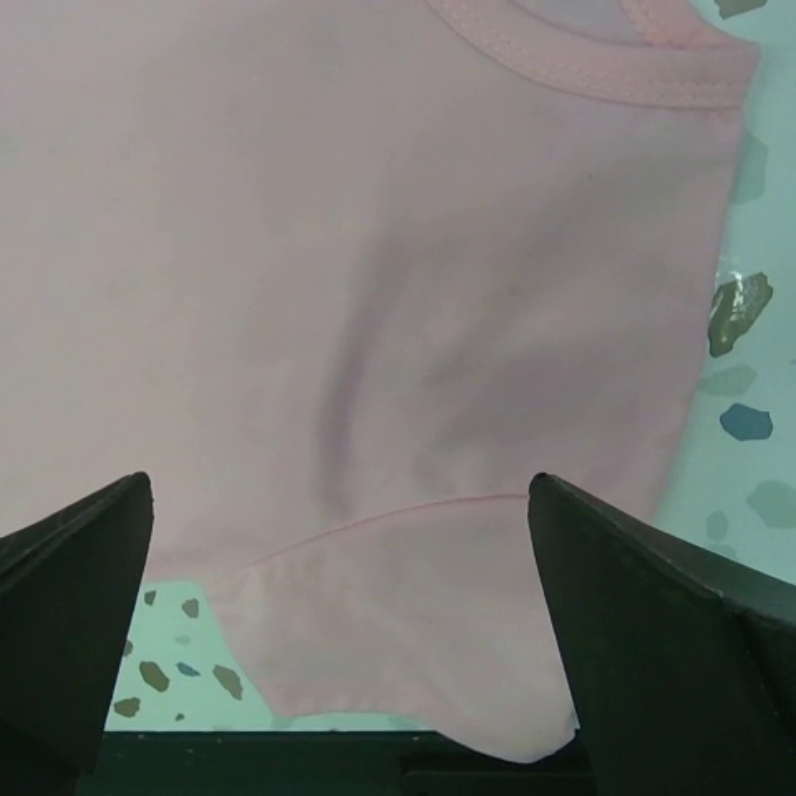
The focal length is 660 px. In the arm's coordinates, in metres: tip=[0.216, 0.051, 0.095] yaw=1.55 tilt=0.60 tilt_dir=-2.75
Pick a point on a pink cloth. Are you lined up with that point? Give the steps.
Pink cloth: at (344, 266)
Going straight down, the gripper lands at: (407, 381)
Offset right in the image ≈ -0.022 m
Offset up in the image ≈ 0.039 m
Image right, in the arm's axes = (cos(yaw), sin(yaw)) = (cos(1.55), sin(1.55)) = (0.021, 1.000)
Image up, in the arm's axes = (-sin(yaw), cos(yaw)) = (-1.000, 0.021)
Move = offset right * image right + offset up * image up = -0.022 * (0.021, 1.000) + 0.039 * (-1.000, 0.021) = (-0.039, -0.021) m
Target = tip + move = (0.216, 0.051) + (-0.039, -0.021) = (0.177, 0.030) m
Distance to move = sqrt((-0.039)^2 + (-0.021)^2) = 0.044 m
Lined up (within 0.02 m)? 0.044 >= 0.02, so no
